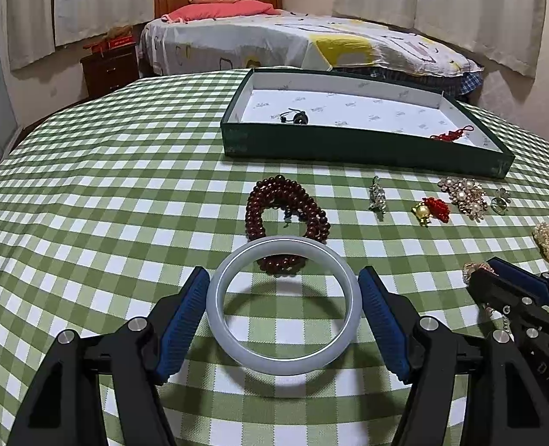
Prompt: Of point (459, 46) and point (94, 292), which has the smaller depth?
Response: point (94, 292)

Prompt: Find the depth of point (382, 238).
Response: approximately 17.5 cm

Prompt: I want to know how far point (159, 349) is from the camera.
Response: approximately 7.0 cm

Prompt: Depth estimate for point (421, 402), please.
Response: approximately 4.6 cm

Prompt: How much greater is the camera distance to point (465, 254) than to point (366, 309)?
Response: approximately 5.8 cm

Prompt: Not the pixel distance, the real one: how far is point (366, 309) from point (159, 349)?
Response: approximately 8.1 cm

